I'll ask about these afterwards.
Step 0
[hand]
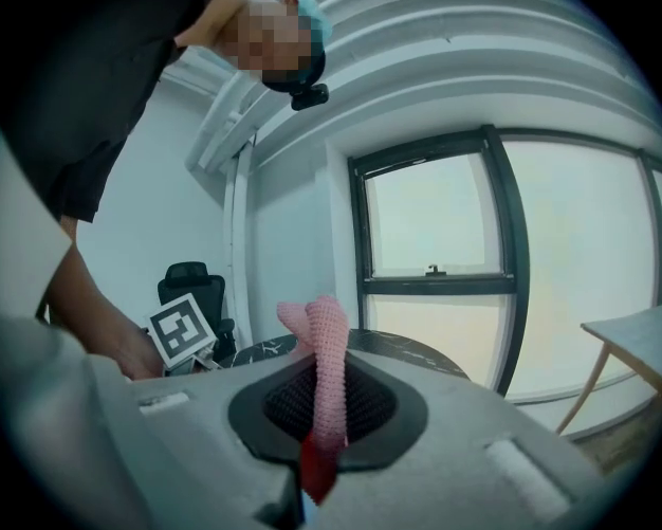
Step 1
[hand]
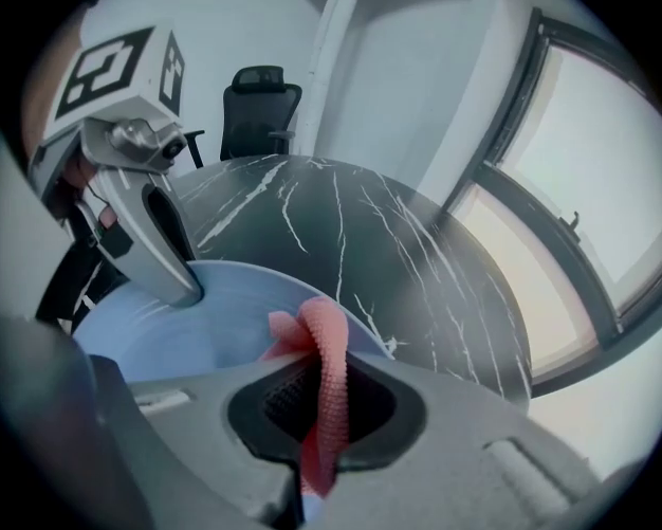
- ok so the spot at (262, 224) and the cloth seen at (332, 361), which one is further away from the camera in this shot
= spot at (262, 224)
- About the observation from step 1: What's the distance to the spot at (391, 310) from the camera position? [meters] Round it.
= 0.15
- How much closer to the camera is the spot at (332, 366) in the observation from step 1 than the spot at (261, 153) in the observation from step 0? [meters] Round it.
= 1.05
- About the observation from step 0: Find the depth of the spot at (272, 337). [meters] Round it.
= 1.12
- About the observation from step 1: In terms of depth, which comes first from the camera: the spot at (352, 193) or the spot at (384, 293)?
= spot at (384, 293)
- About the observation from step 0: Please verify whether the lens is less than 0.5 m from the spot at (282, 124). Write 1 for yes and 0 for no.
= 0
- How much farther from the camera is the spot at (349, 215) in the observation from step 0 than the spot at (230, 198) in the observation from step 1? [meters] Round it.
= 0.75
